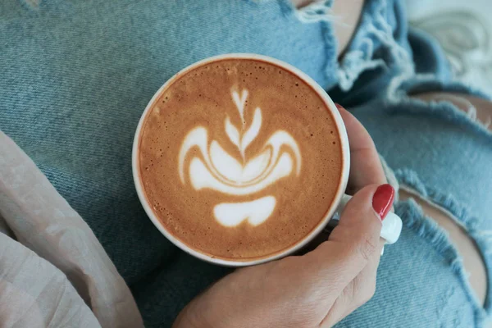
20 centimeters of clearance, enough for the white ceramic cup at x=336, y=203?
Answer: Yes.
